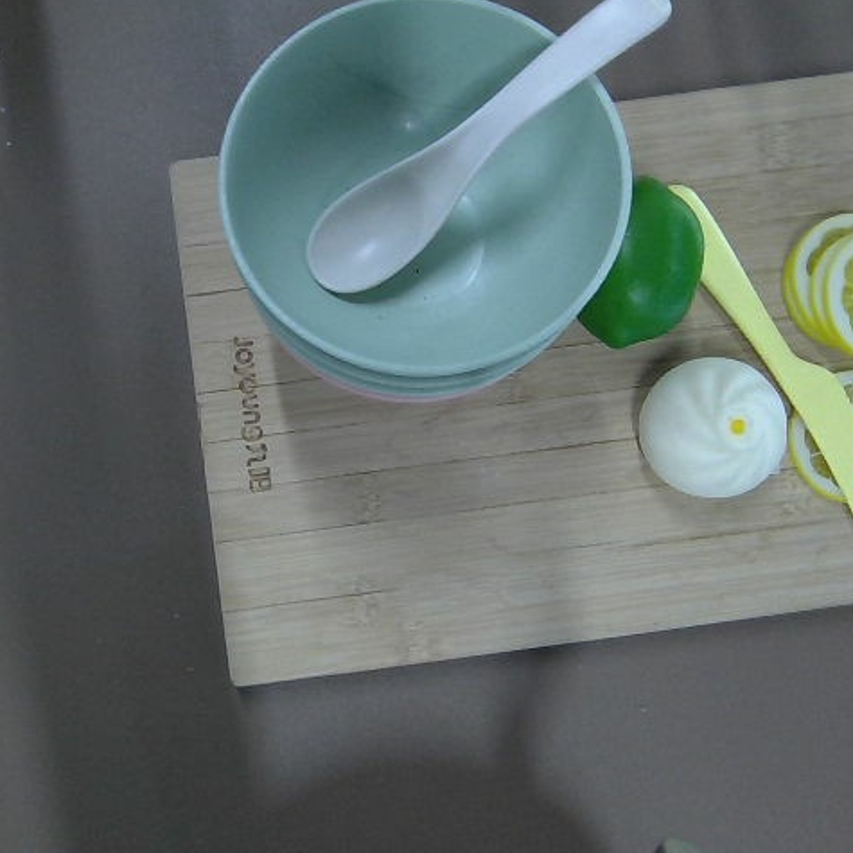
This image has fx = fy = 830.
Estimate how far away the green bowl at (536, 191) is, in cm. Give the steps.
Actual size ~ 13.7 cm
Opposite edges: (281, 46), (559, 334)
Size in pixels = sqrt((559 - 281)**2 + (334 - 46)**2) = 400 px
Depth = focal length * actual size / size in pixels = 830 * 13.7 / 400 = 28.4 cm
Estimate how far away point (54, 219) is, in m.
0.392
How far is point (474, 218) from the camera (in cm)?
32.8
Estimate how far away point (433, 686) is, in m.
0.375
